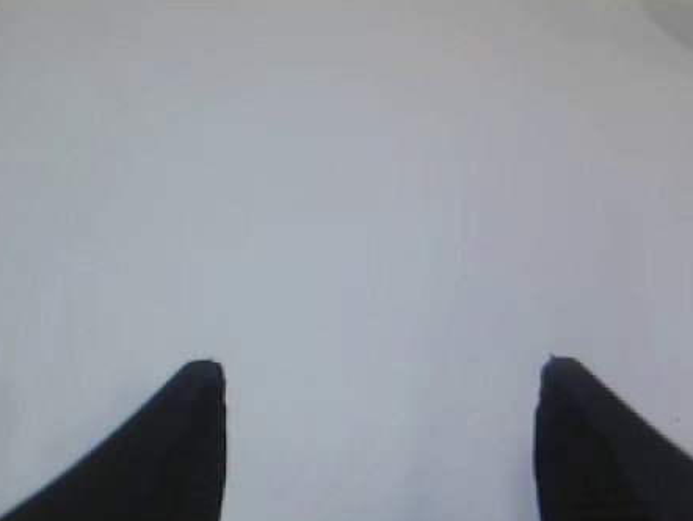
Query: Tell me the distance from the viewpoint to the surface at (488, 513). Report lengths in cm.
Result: 33.8 cm
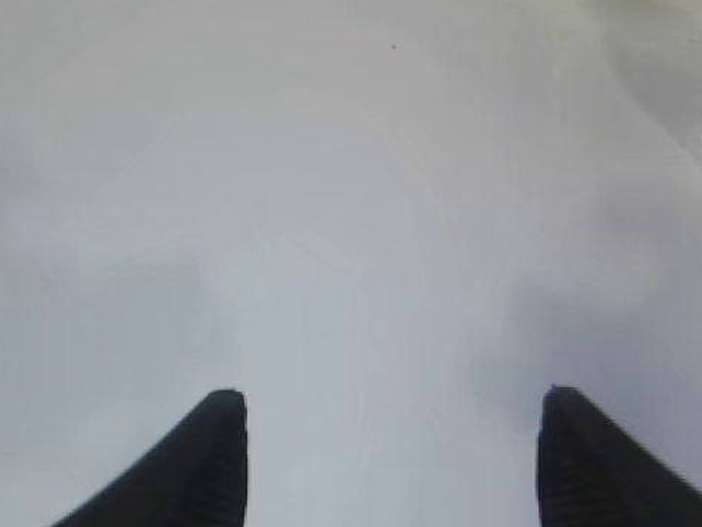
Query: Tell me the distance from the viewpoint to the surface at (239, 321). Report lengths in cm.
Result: 35.1 cm
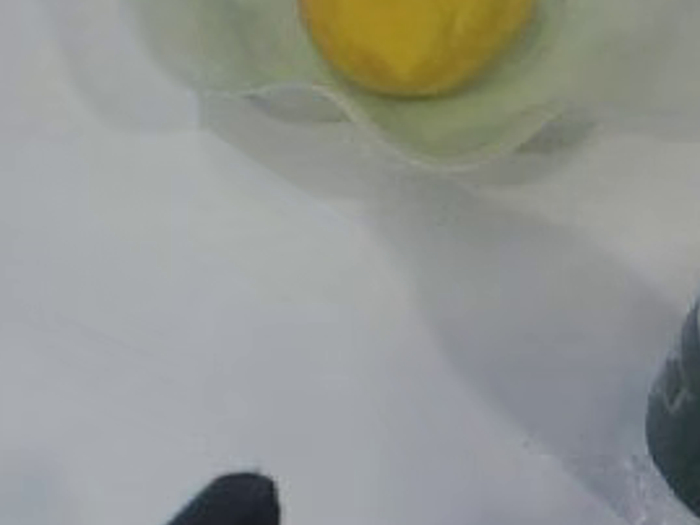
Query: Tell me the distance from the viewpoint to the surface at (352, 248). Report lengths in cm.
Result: 38.1 cm
